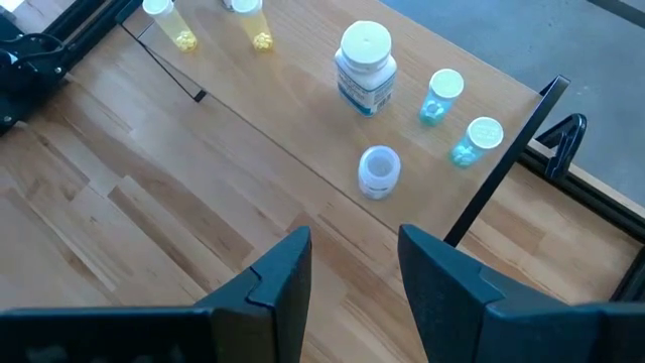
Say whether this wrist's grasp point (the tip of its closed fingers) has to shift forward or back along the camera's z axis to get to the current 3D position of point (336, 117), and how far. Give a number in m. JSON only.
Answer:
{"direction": "forward", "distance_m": 0.223}

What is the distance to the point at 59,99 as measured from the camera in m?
0.53

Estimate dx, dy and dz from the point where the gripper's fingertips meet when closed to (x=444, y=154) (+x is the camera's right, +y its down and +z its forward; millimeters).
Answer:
(101, -46, 204)

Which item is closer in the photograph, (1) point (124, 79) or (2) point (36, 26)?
(1) point (124, 79)

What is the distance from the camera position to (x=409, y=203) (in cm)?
30.5

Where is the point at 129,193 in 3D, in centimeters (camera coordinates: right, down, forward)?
(-29.9, 1.5, 48.5)

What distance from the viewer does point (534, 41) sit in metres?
1.41

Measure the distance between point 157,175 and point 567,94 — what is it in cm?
156.2

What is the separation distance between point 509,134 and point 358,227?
222mm

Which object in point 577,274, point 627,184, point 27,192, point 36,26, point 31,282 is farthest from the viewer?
point 627,184

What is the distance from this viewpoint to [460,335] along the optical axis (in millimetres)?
68

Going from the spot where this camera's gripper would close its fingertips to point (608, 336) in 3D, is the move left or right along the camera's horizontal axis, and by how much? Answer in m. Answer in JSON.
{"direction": "right", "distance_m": 0.021}

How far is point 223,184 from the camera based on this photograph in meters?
0.48

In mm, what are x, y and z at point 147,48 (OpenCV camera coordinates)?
(-210, -155, 374)

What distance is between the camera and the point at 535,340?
0.154 feet

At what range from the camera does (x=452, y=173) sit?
12.12 inches

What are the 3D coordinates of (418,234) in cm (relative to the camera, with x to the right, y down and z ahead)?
(2.6, 1.5, 9.6)

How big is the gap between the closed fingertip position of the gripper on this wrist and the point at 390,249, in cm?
35.0

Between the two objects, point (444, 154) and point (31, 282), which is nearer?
point (444, 154)

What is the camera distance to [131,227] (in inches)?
18.59

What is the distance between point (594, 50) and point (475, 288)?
5.980ft

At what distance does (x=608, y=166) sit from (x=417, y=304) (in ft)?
5.24

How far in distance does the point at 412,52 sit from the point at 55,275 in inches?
22.18

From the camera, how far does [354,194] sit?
1.018 feet

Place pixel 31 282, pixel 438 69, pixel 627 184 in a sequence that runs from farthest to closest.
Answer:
pixel 627 184, pixel 31 282, pixel 438 69

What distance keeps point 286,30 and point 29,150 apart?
47.2 centimetres

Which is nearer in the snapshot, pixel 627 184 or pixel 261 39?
pixel 261 39
